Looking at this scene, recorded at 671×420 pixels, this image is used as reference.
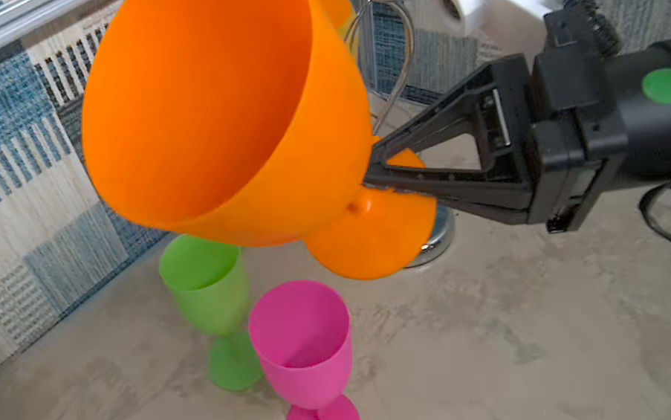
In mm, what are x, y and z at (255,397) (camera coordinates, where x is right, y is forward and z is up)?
(-95, 560, -195)

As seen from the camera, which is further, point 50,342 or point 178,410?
point 50,342

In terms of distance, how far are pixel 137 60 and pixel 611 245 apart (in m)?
0.641

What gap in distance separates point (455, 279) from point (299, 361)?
0.243 metres

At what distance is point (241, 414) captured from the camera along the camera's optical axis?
546mm

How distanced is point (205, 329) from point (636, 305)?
453mm

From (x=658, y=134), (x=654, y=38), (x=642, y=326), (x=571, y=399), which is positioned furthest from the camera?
(x=654, y=38)

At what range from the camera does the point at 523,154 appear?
24.6 centimetres

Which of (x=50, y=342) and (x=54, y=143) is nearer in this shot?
(x=54, y=143)

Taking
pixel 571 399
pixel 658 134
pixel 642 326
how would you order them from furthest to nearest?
1. pixel 642 326
2. pixel 571 399
3. pixel 658 134

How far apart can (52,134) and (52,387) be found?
11.95 inches

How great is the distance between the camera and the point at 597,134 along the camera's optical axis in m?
0.218

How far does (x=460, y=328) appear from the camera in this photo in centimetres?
61.1

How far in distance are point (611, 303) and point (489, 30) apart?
0.424 meters

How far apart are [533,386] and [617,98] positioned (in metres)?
0.388

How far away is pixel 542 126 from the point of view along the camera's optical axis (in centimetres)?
22.7

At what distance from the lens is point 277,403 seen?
21.82 inches

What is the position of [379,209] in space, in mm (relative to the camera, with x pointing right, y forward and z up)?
(19, 284, 1)

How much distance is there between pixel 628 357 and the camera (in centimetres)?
58.1

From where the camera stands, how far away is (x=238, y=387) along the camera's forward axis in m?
0.565

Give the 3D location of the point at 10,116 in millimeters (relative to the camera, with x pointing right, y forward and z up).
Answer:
(-387, 519, 105)

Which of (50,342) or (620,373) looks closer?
(620,373)

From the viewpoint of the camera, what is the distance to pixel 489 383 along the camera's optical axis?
1.855 feet
